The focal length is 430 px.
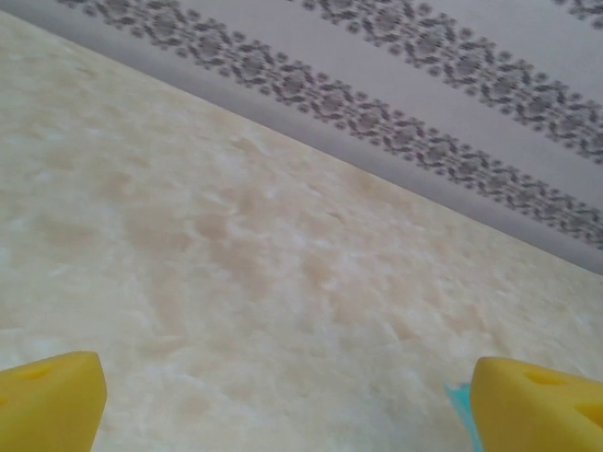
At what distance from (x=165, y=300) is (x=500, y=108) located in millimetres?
480

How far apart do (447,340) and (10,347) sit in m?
0.469

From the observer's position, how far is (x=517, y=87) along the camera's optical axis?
546mm

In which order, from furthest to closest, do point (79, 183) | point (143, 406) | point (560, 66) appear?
point (560, 66) → point (79, 183) → point (143, 406)

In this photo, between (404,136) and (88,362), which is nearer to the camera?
(88,362)

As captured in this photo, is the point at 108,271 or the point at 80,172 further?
the point at 80,172

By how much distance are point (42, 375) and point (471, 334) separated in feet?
1.892

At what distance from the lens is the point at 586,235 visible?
736 mm

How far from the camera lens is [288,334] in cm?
45.1

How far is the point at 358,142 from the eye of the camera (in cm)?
62.4

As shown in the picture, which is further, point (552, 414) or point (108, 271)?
point (108, 271)

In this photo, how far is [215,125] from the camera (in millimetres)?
557

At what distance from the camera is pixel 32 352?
335mm

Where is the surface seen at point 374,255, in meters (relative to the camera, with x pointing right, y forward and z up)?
(0.096, 0.570, -0.039)

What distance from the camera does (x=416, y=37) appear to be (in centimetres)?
50.8

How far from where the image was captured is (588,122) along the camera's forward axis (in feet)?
1.889

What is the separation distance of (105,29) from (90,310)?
0.350 m

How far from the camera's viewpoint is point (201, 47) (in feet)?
1.730

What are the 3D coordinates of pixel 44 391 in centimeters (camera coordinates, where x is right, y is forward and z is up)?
(-4.4, 7.2, -2.8)

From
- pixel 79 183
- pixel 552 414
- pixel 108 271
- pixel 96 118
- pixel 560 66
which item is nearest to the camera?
pixel 552 414

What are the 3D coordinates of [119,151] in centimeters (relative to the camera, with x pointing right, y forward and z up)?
(-20.2, 46.9, 8.3)

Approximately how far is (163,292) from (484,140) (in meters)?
0.473

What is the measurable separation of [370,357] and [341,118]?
1.034 feet
